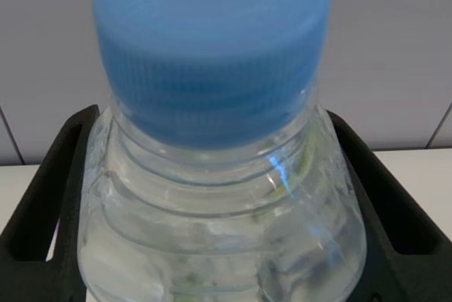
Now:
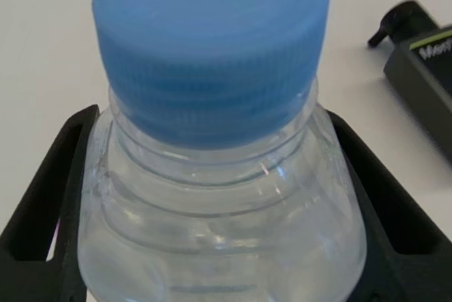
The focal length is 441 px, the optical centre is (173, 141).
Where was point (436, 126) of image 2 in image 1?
out of view
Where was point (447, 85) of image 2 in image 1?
out of view
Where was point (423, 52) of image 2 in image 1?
out of view
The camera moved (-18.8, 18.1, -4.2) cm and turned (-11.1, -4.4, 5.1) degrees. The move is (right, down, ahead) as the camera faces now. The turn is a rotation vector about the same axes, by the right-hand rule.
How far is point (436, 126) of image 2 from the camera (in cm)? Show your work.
In image 1: out of view, so can't triangulate
Estimated depth ≈ 30.8 cm
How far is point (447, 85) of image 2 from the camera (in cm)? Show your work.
In image 1: out of view, so can't triangulate
Estimated depth ≈ 29.7 cm
